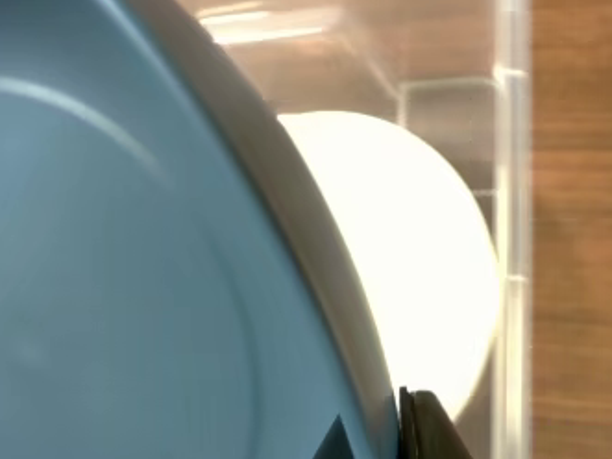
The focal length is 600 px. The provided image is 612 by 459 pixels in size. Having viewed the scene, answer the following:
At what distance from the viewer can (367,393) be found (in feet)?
0.243

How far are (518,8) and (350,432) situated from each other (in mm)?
210

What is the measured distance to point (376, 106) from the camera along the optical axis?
387 millimetres

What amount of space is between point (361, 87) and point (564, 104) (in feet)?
0.432

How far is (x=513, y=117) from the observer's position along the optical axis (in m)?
0.225

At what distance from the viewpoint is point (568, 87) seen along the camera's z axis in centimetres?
34.1

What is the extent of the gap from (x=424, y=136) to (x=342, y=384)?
319 mm

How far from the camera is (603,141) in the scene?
328 mm

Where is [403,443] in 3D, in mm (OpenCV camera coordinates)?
(13, 28, 78)

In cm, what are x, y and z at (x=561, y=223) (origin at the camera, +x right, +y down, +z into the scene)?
(14.8, -0.3, 33.0)

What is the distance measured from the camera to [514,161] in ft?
0.738

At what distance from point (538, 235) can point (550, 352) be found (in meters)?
0.066

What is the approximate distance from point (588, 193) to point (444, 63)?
4.83 inches

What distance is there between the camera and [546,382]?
0.320 meters

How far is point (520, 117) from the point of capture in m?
0.225

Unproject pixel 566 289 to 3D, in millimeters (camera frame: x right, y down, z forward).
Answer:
(147, 34, 323)

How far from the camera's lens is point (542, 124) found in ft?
1.129

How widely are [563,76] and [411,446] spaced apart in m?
0.329
